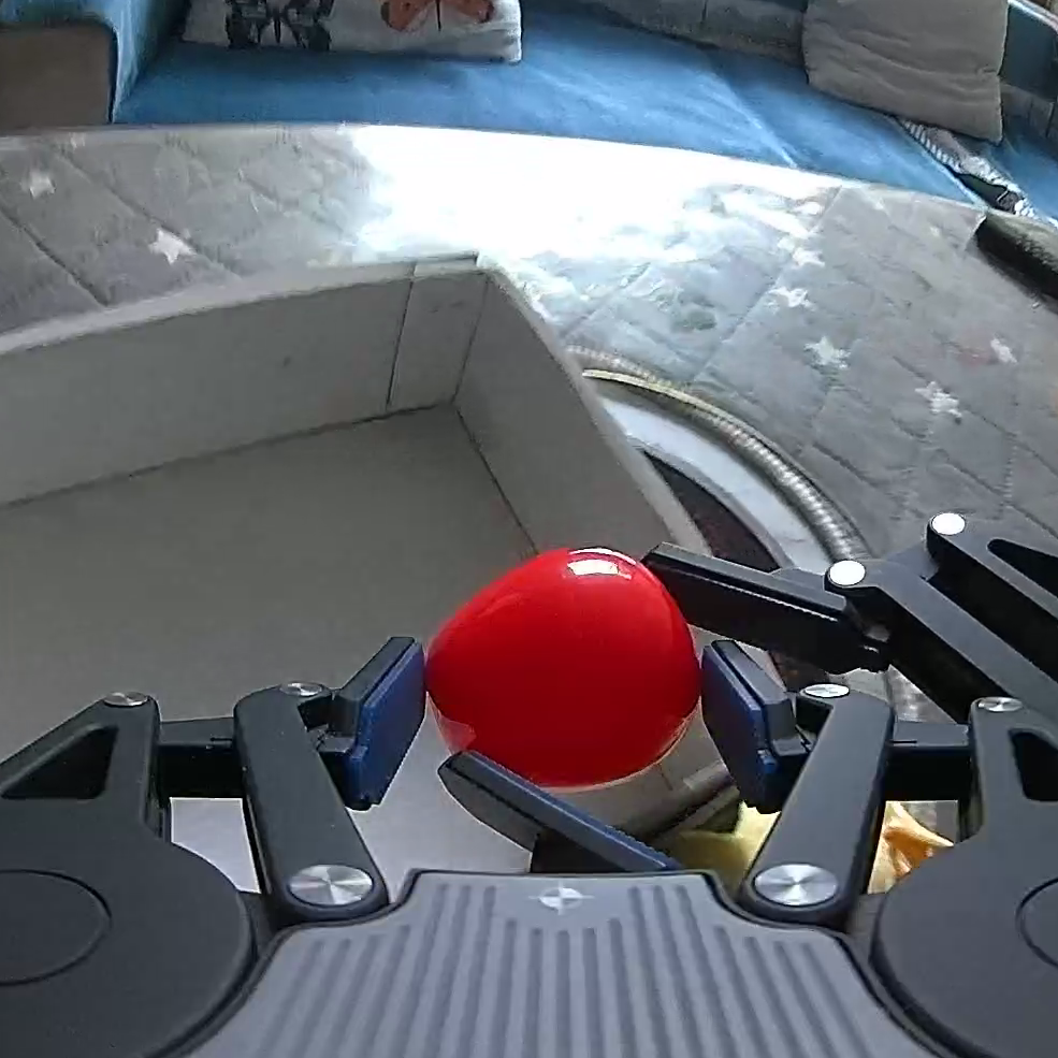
**From the viewpoint of the camera, is the shiny red heart-shaped toy to the right or left of the white box seen at <197, 501>?**
right

**How does the shiny red heart-shaped toy compare with the white box seen at <197, 501> in distance from the camera? Answer farther or closer.**
closer

**In the image, does the shiny red heart-shaped toy appear up or down from the white box seen at <197, 501>?**
down

**Is the shiny red heart-shaped toy too wide to fit in the gripper, which opens to 100 mm? Write 1 for yes and 0 for no.**
0

